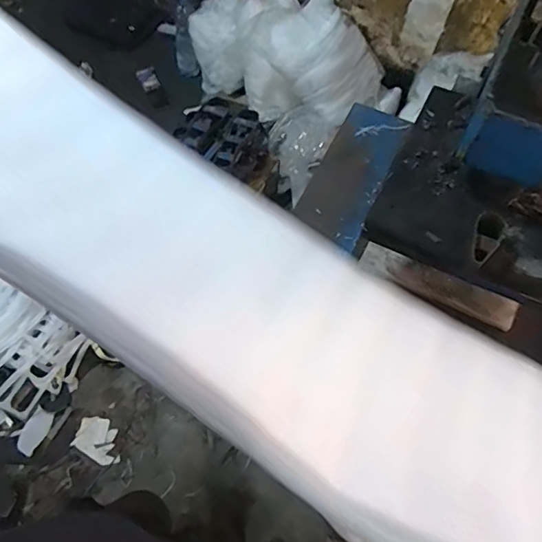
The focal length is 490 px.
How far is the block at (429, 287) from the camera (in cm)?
70.4
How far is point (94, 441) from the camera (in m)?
1.316
